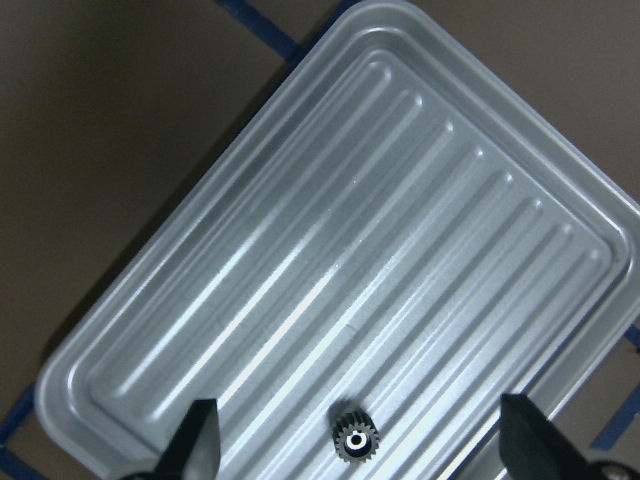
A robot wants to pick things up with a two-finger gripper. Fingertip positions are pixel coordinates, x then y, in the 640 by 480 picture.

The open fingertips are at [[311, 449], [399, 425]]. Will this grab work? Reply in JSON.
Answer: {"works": true}

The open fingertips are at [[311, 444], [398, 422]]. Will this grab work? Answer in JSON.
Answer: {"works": true}

